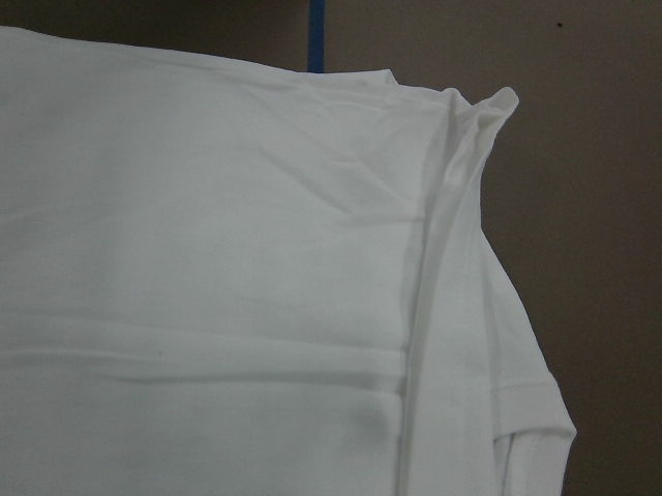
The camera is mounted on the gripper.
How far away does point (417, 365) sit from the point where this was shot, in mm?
226 mm
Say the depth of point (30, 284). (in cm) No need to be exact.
21 cm
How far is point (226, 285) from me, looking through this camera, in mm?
225 mm
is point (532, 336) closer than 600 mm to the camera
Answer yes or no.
Yes
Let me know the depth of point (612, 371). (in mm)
249 mm
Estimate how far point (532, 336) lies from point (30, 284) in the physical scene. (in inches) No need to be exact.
9 in
